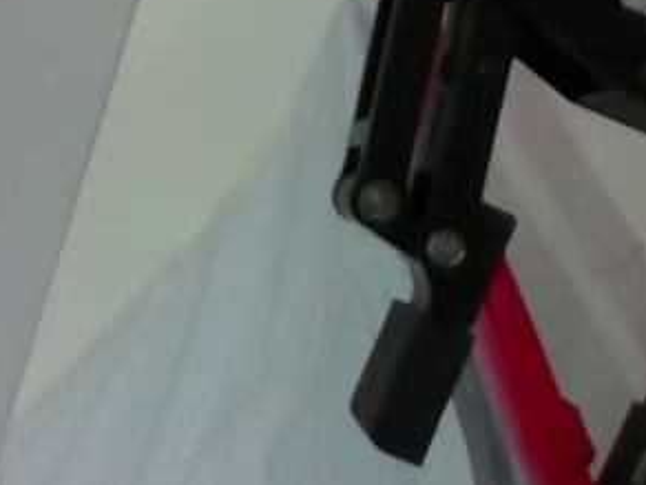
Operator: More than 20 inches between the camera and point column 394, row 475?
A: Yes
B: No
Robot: B: No
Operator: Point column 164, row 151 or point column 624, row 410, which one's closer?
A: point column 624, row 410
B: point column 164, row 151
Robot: A: point column 624, row 410
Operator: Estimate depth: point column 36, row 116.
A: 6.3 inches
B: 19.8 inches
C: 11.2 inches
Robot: B: 19.8 inches
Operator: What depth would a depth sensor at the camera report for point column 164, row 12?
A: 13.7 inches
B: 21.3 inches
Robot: B: 21.3 inches
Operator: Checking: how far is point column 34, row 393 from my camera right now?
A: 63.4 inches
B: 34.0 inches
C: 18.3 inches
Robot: C: 18.3 inches
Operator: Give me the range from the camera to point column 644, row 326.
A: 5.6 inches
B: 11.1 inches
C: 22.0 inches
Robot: B: 11.1 inches
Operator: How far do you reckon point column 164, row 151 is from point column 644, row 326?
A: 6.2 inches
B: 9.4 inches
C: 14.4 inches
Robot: B: 9.4 inches
